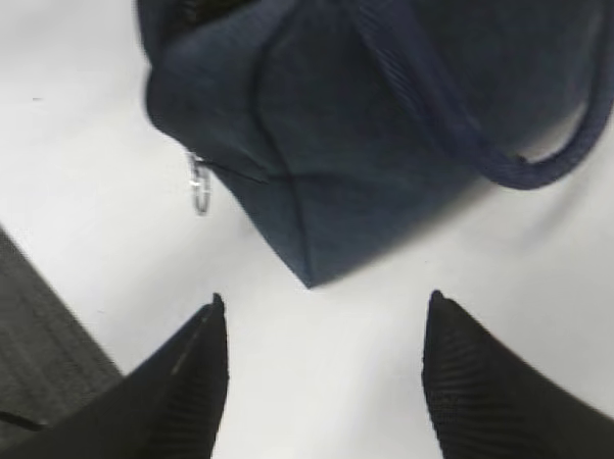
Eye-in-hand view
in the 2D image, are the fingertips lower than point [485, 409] no
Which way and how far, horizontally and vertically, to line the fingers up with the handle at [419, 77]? right 0.03 meters, then up 0.05 meters
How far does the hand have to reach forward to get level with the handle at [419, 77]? 0.06 meters
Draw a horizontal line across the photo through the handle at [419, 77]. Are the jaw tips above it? no
